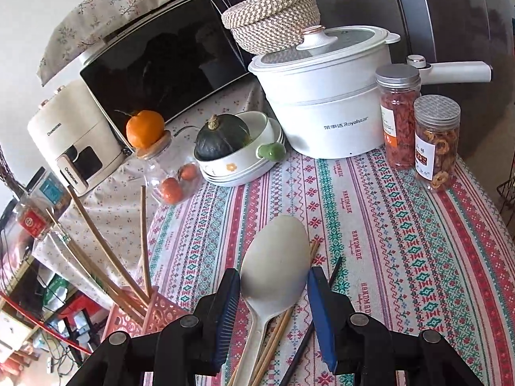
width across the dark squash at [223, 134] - 0.094 metres
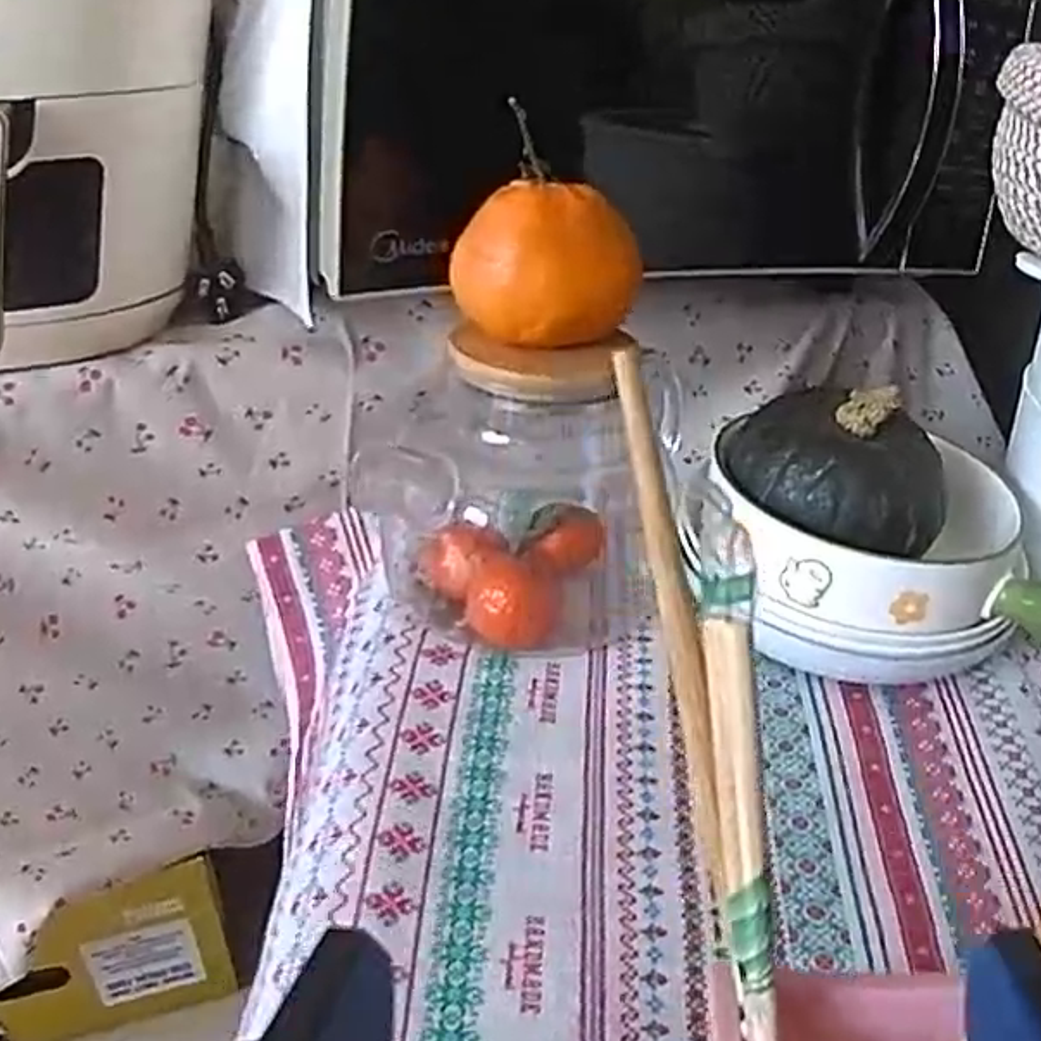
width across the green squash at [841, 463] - 0.099 metres
